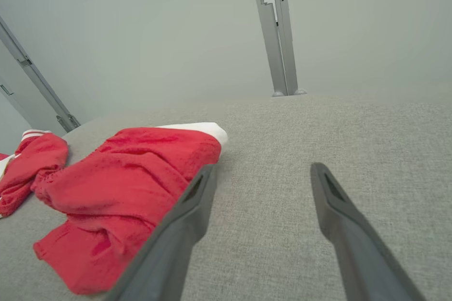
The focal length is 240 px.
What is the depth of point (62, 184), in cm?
19.8
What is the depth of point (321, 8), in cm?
54.0
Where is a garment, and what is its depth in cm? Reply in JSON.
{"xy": [116, 191], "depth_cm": 18.2}
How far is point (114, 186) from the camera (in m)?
0.187
